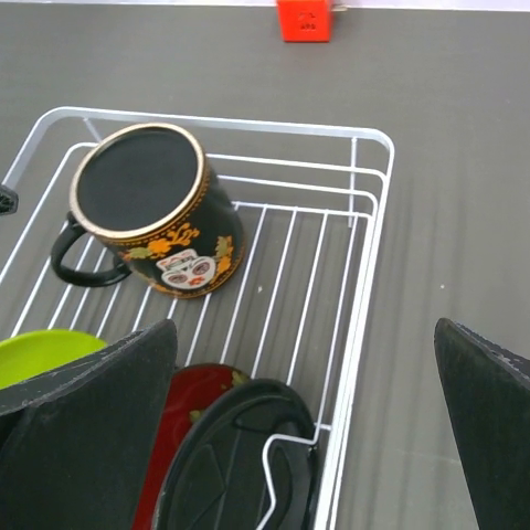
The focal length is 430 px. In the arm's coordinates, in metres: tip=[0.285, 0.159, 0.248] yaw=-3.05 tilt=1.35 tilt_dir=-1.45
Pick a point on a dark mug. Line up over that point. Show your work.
Dark mug: pixel (147, 193)
Spot straight below the gripper: (341, 421)
Error right in the image: about -0.127 m
Error up in the image: about 0.137 m
Image right, in the arm's axes = (cos(yaw), sin(yaw)) = (cos(-3.05), sin(-3.05)) = (-0.996, -0.091)
Image up, in the arm's axes = (-sin(yaw), cos(yaw)) = (0.091, -0.996)
Move = error right * image right + error up * image up = -0.127 * (-0.996, -0.091) + 0.137 * (0.091, -0.996) = (0.139, -0.125) m
New position = tip + move = (0.285, 0.159) + (0.139, -0.125) = (0.424, 0.034) m
Distance to move = sqrt(0.139^2 + (-0.125)^2) = 0.187 m
Lined up before moving (within 0.02 m)? 0.187 >= 0.02, so no
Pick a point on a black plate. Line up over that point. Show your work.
Black plate: pixel (213, 488)
Spot straight below the gripper: (341, 421)
Error right in the image: about -0.073 m
Error up in the image: about -0.051 m
Image right, in the arm's axes = (cos(yaw), sin(yaw)) = (cos(-3.05), sin(-3.05)) = (-0.996, -0.091)
Image up, in the arm's axes = (-sin(yaw), cos(yaw)) = (0.091, -0.996)
Move = error right * image right + error up * image up = -0.073 * (-0.996, -0.091) + (-0.051) * (0.091, -0.996) = (0.068, 0.057) m
New position = tip + move = (0.285, 0.159) + (0.068, 0.057) = (0.353, 0.216) m
Distance to move = sqrt(0.068^2 + 0.057^2) = 0.089 m
Lined up before moving (within 0.02 m)? 0.089 >= 0.02, so no
